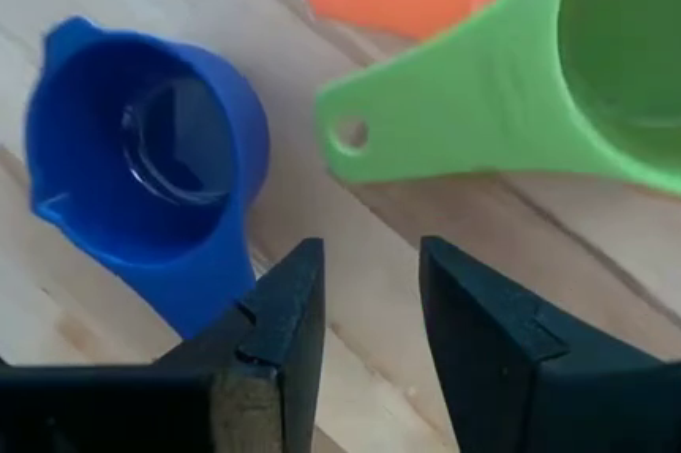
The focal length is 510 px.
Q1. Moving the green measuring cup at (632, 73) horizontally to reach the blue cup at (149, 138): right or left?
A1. left

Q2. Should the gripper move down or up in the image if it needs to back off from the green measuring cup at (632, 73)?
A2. down

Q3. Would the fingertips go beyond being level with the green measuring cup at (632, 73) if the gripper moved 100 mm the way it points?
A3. yes

